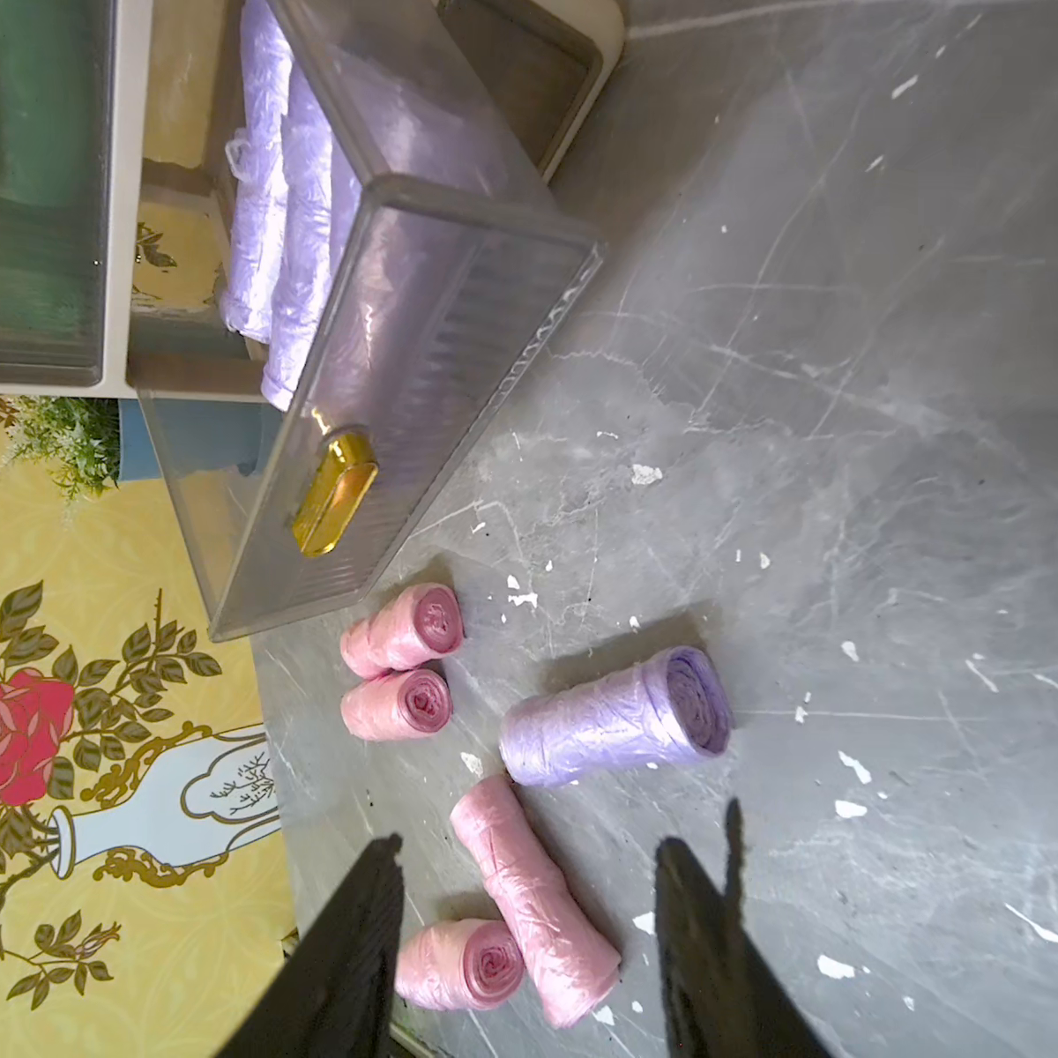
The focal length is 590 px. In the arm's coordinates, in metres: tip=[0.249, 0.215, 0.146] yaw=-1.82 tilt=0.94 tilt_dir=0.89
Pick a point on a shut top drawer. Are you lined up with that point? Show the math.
Shut top drawer: pixel (14, 184)
Spot straight below the gripper: (872, 673)
Gap right in the picture ≈ -0.180 m
Gap up in the picture ≈ 0.139 m
Picture right, in the arm's axes = (cos(yaw), sin(yaw)) = (cos(-1.82), sin(-1.82)) = (-0.247, -0.969)
Picture up, in the arm's axes = (-sin(yaw), cos(yaw)) = (0.969, -0.247)
Move = gap right × picture right + gap up × picture up = -0.180 × (-0.247, -0.969) + 0.139 × (0.969, -0.247) = (0.179, 0.140) m
Goal = tip + move = (0.249, 0.215) + (0.179, 0.140) = (0.428, 0.355) m
Distance to move = √(0.179² + 0.140²) = 0.227 m
Lined up (within 0.02 m)? 0.227 ≥ 0.02, so no
